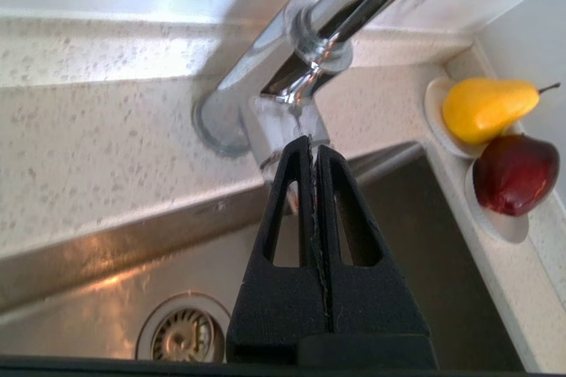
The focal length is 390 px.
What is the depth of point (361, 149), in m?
0.372
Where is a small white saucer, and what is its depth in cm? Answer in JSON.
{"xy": [507, 227], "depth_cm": 42.4}
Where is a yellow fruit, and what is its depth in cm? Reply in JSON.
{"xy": [486, 103], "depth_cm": 41.2}
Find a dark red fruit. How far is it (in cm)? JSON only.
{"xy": [515, 170], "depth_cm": 39.6}
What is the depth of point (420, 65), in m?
0.477
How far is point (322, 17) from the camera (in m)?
0.196
